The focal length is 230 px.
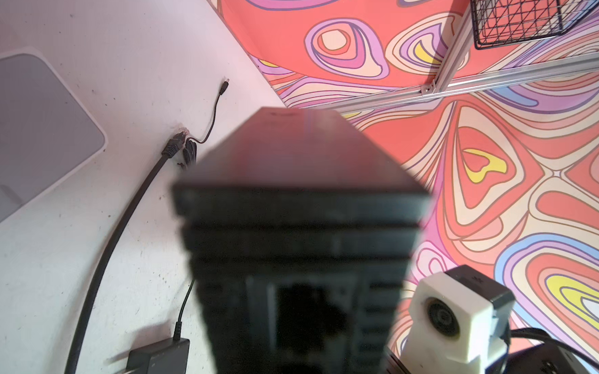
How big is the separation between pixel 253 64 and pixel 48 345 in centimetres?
50.1

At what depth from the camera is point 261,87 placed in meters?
0.530

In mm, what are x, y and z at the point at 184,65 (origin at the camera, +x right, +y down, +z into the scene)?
(-154, -153, 297)

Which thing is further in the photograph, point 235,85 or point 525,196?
point 525,196

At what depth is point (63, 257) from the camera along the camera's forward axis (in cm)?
16.6

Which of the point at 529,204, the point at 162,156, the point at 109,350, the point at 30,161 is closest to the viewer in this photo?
the point at 30,161

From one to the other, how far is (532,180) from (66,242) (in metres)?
0.887

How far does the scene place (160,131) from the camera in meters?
0.254

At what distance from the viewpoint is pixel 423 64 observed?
0.610 metres

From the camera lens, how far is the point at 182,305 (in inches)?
10.49

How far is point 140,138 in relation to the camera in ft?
0.753

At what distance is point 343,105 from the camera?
0.762 m

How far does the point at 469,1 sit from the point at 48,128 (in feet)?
2.129

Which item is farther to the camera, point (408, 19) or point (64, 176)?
point (408, 19)

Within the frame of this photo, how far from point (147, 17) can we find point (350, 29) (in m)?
0.395

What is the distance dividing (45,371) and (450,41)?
787mm

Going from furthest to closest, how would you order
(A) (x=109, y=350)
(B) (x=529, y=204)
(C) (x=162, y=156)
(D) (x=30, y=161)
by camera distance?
(B) (x=529, y=204) > (C) (x=162, y=156) > (A) (x=109, y=350) > (D) (x=30, y=161)

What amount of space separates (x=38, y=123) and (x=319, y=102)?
697 mm

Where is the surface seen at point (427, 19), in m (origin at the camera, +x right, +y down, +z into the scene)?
(0.268, -0.330, 0.475)

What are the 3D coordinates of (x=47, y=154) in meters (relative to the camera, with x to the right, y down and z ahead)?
(-0.164, -0.020, 0.144)

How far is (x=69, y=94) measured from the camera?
6.13 inches

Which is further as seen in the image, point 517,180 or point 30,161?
point 517,180

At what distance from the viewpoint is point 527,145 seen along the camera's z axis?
614 mm
